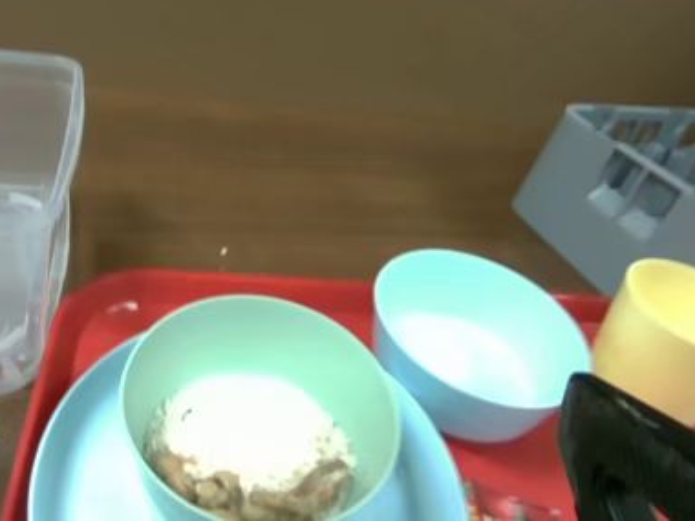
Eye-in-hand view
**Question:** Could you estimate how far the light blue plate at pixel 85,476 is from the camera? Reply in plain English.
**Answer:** The light blue plate at pixel 85,476 sits 258 millimetres from the camera.

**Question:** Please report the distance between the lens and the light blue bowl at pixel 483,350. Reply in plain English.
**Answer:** The depth of the light blue bowl at pixel 483,350 is 369 millimetres.

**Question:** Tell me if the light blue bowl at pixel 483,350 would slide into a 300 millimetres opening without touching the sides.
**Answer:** Yes.

